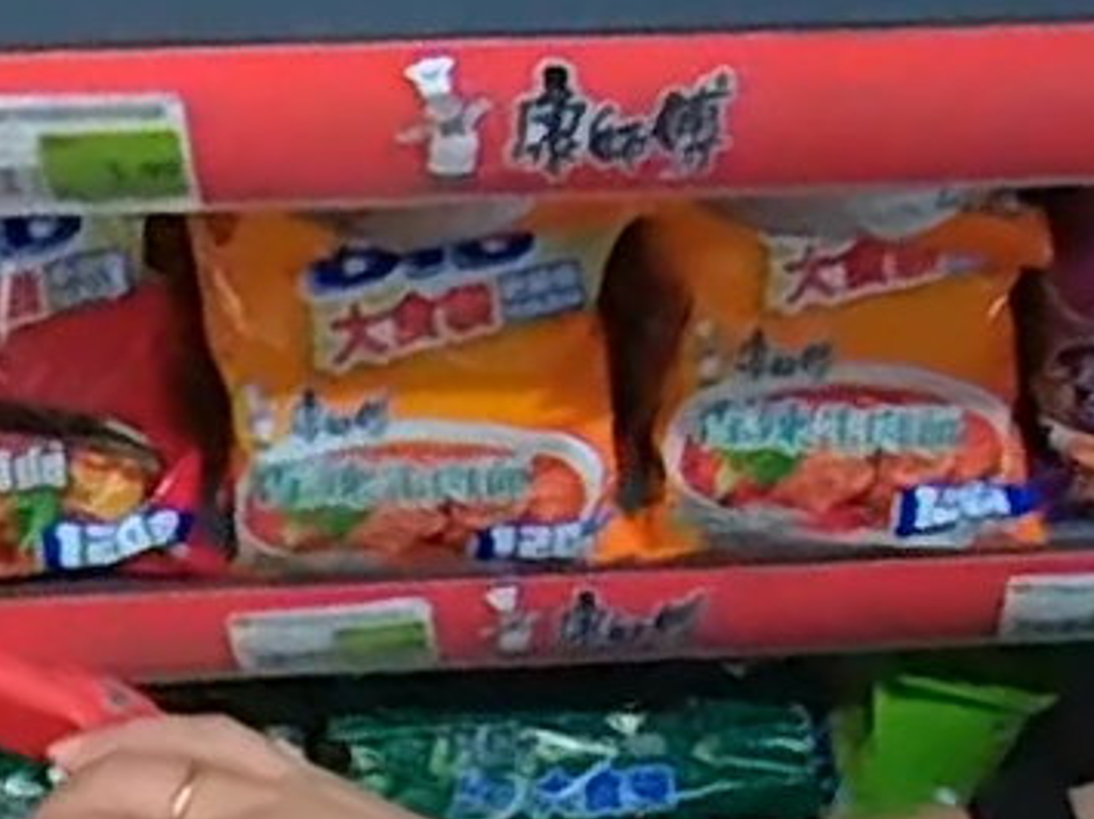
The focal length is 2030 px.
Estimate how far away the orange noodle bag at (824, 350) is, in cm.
76.9
